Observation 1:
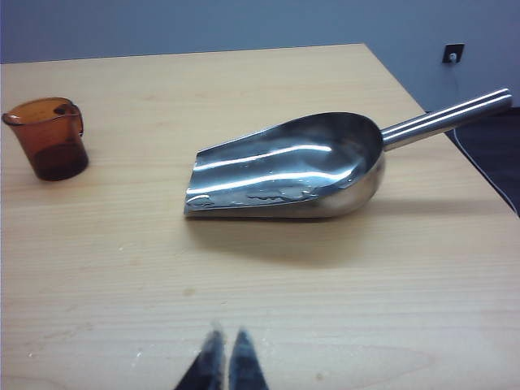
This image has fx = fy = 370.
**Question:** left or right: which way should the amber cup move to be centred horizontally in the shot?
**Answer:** Right

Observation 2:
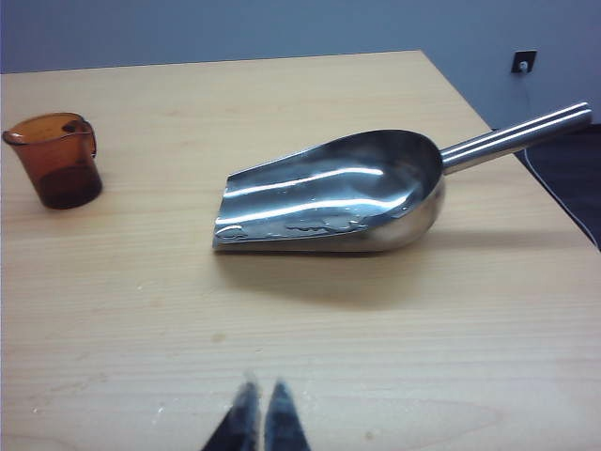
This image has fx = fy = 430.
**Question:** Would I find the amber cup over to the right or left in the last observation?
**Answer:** Left

